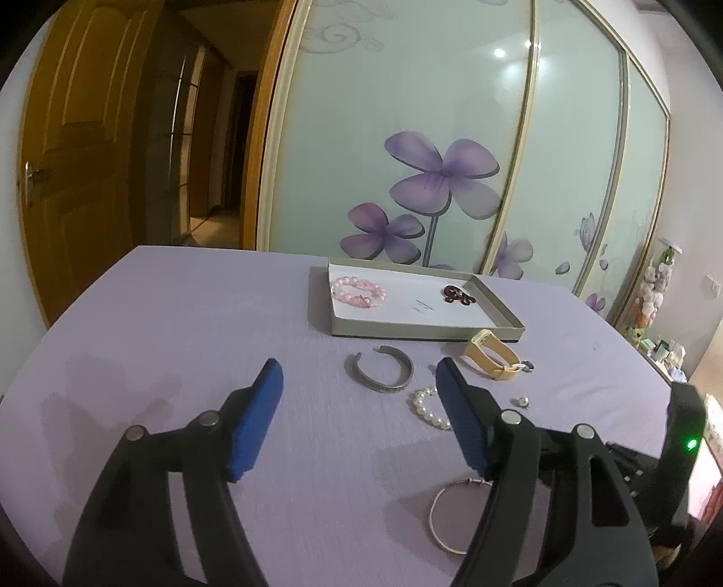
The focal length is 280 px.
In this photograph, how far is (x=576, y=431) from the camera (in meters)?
0.063

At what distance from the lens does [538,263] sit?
3.672ft

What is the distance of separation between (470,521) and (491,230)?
99.3 cm

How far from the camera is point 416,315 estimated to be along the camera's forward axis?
1.332 ft

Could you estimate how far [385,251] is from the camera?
0.927 m

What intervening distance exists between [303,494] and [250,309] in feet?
0.812

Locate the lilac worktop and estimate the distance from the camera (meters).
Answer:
[181,325], 0.285 meters

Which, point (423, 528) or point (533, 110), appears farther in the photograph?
point (533, 110)

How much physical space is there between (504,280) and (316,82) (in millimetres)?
749

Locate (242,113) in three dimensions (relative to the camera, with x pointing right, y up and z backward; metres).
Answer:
(-1.484, 2.283, -2.705)

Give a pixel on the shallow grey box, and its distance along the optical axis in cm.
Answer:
[404, 308], 41.8 cm

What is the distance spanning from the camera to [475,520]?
149mm

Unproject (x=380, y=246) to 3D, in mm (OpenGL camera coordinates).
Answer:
(66, 160, -914)

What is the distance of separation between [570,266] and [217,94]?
12.364 feet

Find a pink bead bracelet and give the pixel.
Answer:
(359, 291)

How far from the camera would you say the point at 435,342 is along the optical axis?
356 mm

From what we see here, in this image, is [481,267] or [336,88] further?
[481,267]

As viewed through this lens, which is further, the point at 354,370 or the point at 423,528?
the point at 354,370

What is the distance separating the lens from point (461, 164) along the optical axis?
0.807 meters

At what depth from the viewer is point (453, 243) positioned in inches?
37.46
